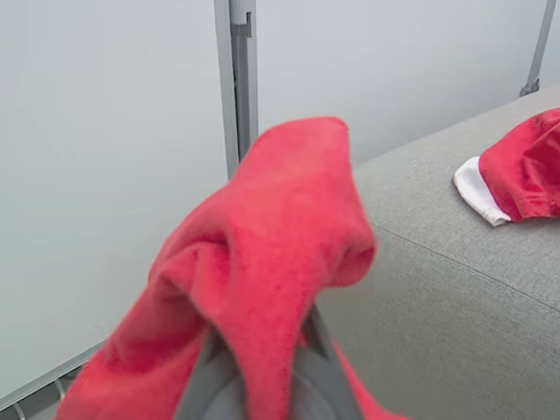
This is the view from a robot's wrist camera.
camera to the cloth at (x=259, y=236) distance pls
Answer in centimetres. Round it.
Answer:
8 cm.
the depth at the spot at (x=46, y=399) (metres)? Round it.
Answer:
0.72 m.
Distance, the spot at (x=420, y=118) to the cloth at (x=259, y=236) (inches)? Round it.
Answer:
45 in.
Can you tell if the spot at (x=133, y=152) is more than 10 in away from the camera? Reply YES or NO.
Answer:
YES.
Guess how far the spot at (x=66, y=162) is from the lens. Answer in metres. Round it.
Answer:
0.60 m.
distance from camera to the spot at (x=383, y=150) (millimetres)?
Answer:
1089 mm.
